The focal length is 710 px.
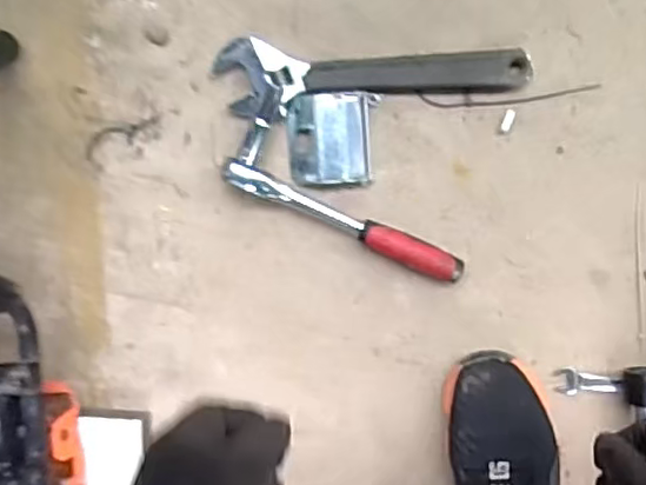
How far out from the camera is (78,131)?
0.722m

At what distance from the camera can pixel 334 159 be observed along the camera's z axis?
26.33 inches

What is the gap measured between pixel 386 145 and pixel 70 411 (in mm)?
405

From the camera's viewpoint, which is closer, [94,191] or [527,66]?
[527,66]

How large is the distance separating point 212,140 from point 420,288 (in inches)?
9.88

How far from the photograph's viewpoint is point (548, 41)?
651mm

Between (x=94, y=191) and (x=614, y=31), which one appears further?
(x=94, y=191)

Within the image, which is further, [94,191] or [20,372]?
[94,191]

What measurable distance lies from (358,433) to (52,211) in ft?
1.256

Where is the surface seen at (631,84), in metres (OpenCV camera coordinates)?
(0.284, -0.146, 0.643)

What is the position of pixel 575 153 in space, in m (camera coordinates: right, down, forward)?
(0.238, -0.083, 0.658)

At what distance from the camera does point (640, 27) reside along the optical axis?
25.18 inches

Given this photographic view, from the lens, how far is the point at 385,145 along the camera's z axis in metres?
0.682

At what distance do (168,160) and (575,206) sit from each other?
39.8 cm

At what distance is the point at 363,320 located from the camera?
0.706m

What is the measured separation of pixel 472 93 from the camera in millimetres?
664

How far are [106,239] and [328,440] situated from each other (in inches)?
11.95

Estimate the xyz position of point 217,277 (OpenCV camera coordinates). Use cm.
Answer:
(-10.6, 3.5, 71.9)

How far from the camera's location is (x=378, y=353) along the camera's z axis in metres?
0.711

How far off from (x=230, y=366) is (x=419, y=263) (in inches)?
8.88

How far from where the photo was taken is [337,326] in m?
0.710
